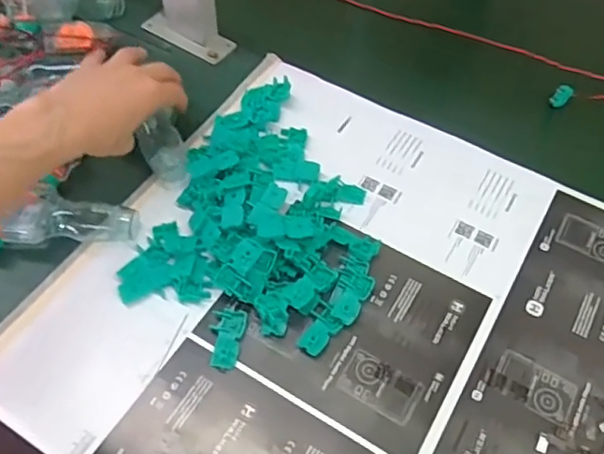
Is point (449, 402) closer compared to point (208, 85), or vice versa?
point (449, 402)

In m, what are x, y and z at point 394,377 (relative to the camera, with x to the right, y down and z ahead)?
(0.066, 0.108, 0.424)

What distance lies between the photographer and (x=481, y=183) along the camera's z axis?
0.523m

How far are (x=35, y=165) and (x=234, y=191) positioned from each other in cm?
15.2

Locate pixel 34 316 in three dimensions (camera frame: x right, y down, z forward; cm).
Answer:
(-20.0, 6.7, 45.2)

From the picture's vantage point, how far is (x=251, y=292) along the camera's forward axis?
44.8 centimetres

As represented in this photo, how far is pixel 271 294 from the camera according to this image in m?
0.448

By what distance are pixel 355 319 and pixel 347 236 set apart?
0.072 m

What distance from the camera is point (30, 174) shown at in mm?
395

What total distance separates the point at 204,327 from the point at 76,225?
138 millimetres

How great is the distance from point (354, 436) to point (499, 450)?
98 mm

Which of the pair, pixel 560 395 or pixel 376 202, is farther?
pixel 376 202

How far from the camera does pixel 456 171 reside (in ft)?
1.740

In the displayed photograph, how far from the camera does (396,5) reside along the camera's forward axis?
4.955ft

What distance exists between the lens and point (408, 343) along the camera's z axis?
1.443 feet

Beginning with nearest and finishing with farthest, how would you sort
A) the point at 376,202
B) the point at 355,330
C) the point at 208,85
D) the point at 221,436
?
the point at 221,436 < the point at 355,330 < the point at 376,202 < the point at 208,85

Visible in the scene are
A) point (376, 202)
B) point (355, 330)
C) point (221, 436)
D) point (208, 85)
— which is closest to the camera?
point (221, 436)

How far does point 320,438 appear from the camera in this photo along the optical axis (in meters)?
0.403

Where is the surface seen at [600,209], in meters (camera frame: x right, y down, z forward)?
(0.260, -0.015, 0.505)

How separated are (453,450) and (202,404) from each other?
173 mm

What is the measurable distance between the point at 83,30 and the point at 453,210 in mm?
383

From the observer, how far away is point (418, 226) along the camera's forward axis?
0.498 meters

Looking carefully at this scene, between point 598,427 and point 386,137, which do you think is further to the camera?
point 386,137
